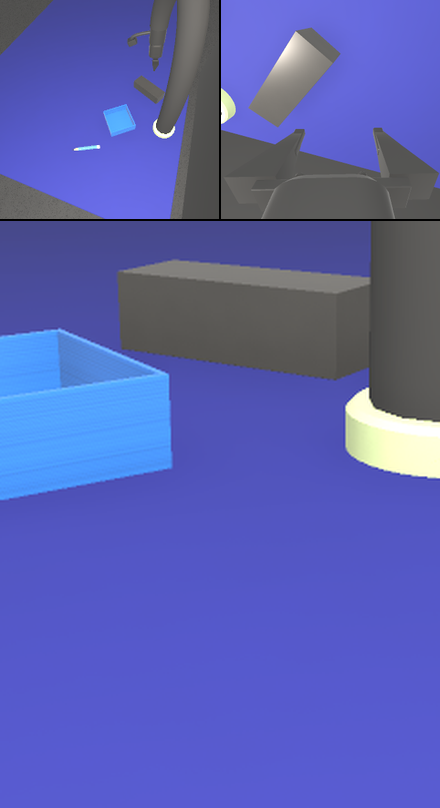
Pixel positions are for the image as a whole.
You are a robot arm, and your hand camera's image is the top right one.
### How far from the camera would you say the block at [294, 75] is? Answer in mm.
180 mm.

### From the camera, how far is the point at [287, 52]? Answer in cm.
16.3 cm.

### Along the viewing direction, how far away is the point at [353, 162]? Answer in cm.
33.2 cm.

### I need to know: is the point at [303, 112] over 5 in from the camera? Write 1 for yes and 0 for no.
1

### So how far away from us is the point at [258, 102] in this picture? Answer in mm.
224 mm.

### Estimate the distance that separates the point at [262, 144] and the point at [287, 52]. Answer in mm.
549 mm.

